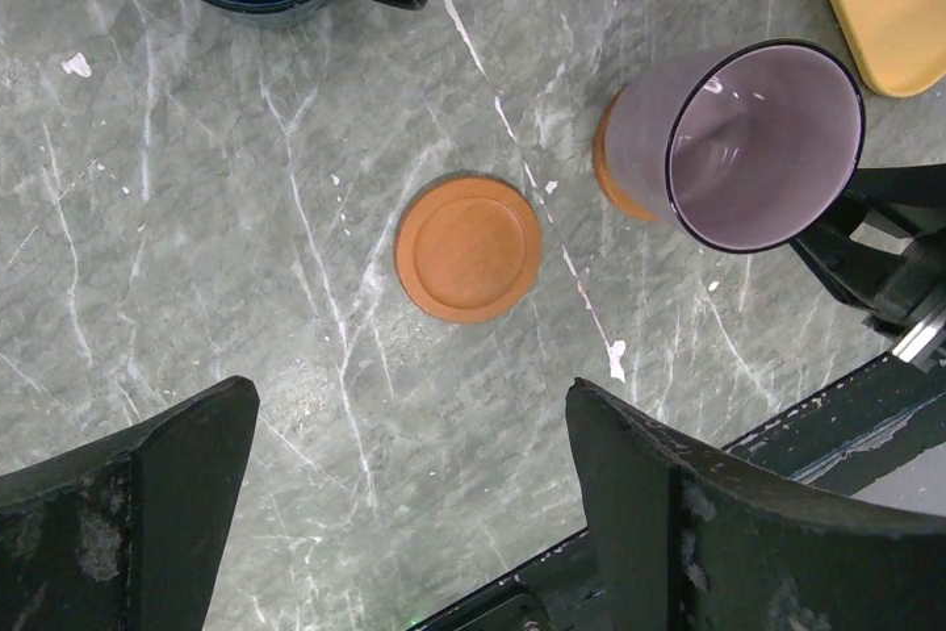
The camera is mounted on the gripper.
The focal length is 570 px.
(1) Sideways move to line up with the yellow tray at (909, 36), please. Tell me briefly.
Solution: Maybe 30.3cm to the right.
(2) The yellow tray at (909, 36): how far in front of the fingers, along the direction the hand points? Tell me briefly.
Solution: Approximately 28.1cm.
(3) how far in front of the tool tip is the mauve mug at (736, 125), along the approach
Tell me briefly.
Solution: Around 20.7cm forward.
(4) How far forward until the jaws are level with the brown coaster at (468, 233)? Tell me briefly.
Solution: Roughly 17.3cm.
(5) From the jaws, how far left or right is the mauve mug at (736, 125)? Tell me briefly.
Solution: 17.7cm to the right, more or less.
